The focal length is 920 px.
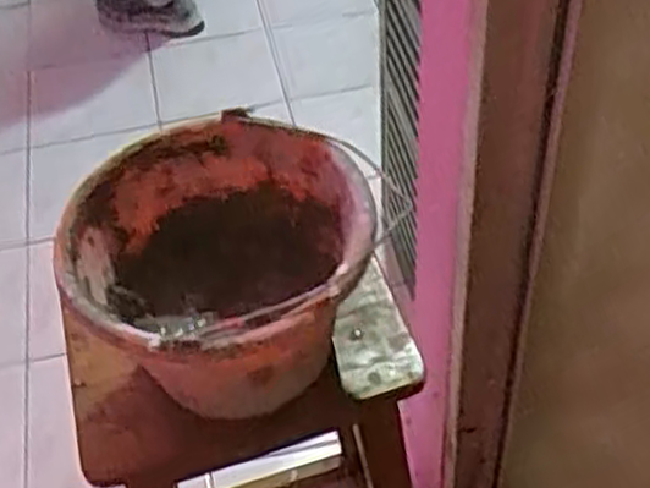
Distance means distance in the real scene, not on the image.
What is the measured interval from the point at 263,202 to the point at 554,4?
30.0 cm

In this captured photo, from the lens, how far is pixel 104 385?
0.79 m

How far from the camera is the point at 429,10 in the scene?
2.899ft

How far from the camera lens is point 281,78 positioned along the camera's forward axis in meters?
2.35

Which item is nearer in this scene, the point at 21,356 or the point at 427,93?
the point at 427,93

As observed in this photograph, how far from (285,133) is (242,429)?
0.26 m

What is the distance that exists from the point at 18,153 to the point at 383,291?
60.16 inches

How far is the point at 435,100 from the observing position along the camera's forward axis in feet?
3.08

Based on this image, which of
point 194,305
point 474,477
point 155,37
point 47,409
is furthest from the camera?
point 155,37

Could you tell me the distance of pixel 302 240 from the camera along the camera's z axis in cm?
85.2

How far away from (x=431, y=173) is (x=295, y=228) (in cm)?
22.2

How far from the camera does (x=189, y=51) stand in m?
2.31

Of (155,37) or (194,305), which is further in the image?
(155,37)

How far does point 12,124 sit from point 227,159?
1.44 metres

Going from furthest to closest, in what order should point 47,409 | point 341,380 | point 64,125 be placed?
point 64,125, point 47,409, point 341,380

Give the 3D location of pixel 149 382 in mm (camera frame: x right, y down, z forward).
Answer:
(-148, 117, 781)

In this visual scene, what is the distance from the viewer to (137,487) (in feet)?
2.77

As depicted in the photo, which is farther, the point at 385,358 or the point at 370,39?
the point at 370,39

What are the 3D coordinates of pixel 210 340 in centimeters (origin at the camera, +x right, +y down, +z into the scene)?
(-7.5, 6.3, 60.6)

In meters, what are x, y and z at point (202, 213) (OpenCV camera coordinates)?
(-0.110, -0.027, 0.823)

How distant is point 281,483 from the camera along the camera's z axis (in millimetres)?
1430

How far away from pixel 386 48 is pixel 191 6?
0.90 meters

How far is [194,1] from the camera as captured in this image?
7.396 feet
